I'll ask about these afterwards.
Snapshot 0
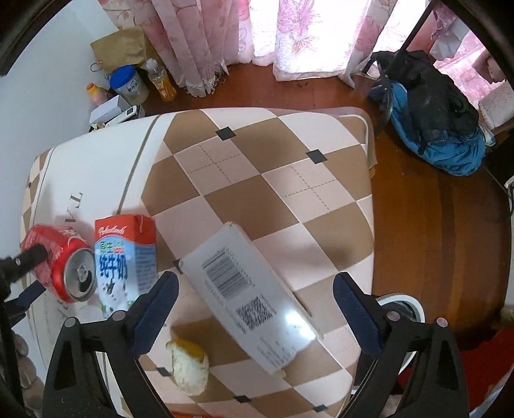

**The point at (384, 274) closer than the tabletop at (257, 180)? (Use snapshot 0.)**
no

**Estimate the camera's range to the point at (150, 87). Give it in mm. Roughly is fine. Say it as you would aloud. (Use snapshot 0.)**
six hundred seventy-one millimetres

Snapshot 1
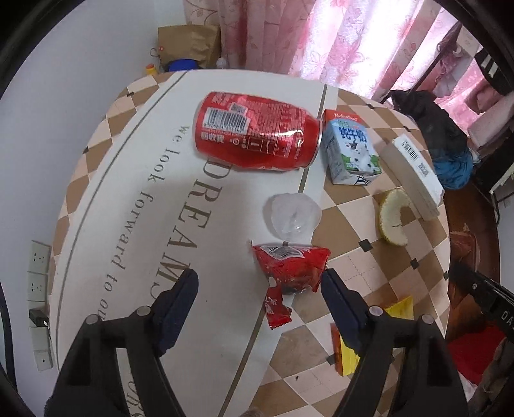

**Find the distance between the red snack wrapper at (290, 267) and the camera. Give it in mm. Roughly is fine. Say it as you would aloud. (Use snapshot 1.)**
one hundred thirty-four millimetres

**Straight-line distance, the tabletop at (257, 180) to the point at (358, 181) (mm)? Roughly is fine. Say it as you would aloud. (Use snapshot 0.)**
ninety millimetres

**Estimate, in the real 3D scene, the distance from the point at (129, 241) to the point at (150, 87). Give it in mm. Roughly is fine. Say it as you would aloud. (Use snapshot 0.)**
nine hundred fourteen millimetres

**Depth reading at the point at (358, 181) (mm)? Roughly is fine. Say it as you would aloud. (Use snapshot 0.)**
one hundred fifty-seven millimetres

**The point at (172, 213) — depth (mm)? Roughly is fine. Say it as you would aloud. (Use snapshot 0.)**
one hundred fifty-nine millimetres

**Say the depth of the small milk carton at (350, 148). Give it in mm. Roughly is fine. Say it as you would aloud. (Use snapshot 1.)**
one hundred seventy-three millimetres

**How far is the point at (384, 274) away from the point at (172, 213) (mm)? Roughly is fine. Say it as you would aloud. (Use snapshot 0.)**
six hundred seventy-three millimetres

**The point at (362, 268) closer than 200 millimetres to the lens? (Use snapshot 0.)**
yes

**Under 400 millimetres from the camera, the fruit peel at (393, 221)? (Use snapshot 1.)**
yes

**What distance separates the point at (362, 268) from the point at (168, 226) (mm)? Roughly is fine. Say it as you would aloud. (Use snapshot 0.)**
one hundred sixty-eight millimetres

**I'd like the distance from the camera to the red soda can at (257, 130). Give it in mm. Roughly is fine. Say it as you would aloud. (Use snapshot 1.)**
one hundred forty-four millimetres

